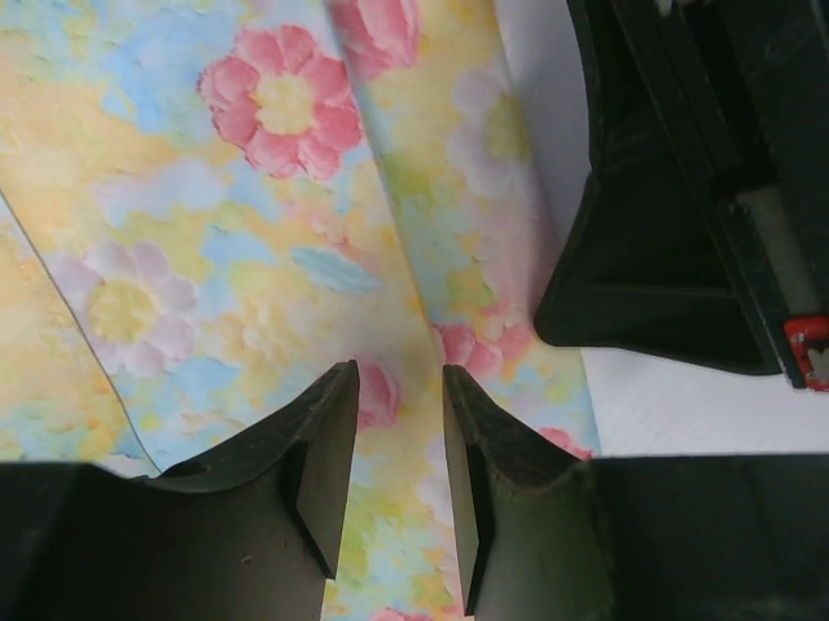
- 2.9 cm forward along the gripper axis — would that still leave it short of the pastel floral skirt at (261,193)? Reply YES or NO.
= YES.
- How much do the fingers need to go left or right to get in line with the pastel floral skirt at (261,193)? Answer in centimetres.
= left: 4.6
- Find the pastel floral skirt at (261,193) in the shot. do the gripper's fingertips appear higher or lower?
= Lower.
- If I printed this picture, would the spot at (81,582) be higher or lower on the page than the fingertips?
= Lower.
